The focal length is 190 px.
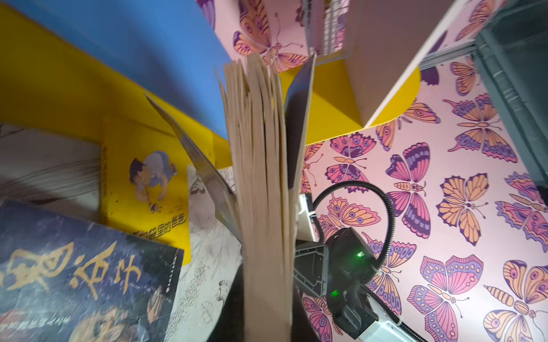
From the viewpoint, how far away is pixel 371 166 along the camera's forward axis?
0.75m

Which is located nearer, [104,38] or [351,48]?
[104,38]

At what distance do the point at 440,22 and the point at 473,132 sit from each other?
776mm

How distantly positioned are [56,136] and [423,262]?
95.1 centimetres

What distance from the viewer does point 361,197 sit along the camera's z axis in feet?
2.41

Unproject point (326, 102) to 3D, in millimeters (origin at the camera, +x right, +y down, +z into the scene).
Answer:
(158, -151, 478)

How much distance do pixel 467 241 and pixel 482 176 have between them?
214 mm

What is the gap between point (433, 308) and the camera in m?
0.62

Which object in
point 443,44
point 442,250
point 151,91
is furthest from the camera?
point 443,44

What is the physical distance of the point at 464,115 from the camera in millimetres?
694

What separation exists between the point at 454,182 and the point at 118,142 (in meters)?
0.96

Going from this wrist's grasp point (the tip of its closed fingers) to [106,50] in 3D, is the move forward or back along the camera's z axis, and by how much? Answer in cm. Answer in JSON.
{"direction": "forward", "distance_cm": 3.5}

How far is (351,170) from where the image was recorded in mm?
764

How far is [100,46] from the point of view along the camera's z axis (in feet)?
0.41

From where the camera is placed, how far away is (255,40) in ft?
1.76

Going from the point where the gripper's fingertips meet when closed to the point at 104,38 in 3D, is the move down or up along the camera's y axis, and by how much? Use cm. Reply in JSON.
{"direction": "up", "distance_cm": 13.2}

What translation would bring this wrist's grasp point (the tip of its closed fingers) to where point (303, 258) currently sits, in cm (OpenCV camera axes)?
(5.9, 7.1, 18.1)

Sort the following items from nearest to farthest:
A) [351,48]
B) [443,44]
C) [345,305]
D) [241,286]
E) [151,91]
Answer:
[241,286], [151,91], [345,305], [351,48], [443,44]

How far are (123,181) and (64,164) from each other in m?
0.06

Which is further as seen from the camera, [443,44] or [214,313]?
[443,44]

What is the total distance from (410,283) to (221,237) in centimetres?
65.7

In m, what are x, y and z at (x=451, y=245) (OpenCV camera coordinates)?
(0.628, 0.245, 0.639)

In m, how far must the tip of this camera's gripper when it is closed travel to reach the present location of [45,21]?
0.17

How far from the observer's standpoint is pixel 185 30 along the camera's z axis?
250 millimetres

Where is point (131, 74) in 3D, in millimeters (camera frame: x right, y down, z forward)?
(-104, -68, 151)

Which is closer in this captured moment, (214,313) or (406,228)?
(214,313)

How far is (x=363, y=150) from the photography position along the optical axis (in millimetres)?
764
